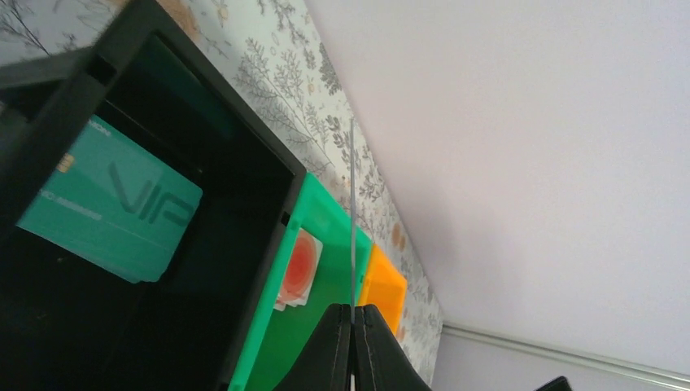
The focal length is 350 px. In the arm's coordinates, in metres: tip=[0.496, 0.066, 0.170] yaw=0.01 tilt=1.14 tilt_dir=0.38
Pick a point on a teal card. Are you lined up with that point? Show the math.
Teal card: pixel (113, 207)
Where the gripper would land, going straight down: (61, 256)
Error right in the image ≈ 0.017 m
Error up in the image ≈ 0.022 m
Image right, in the arm's axes = (cos(yaw), sin(yaw)) = (cos(0.01), sin(0.01)) = (1.000, 0.010)
Image up, in the arm's axes = (-sin(yaw), cos(yaw)) = (-0.010, 1.000)
Move = error right × image right + error up × image up = 0.017 × (1.000, 0.010) + 0.022 × (-0.010, 1.000) = (0.017, 0.022) m
New position = tip + move = (0.496, 0.066) + (0.017, 0.022) = (0.513, 0.088) m
Length of the move = √(0.017² + 0.022²) = 0.028 m
Lined up (within 0.02 m)? 0.028 ≥ 0.02, so no
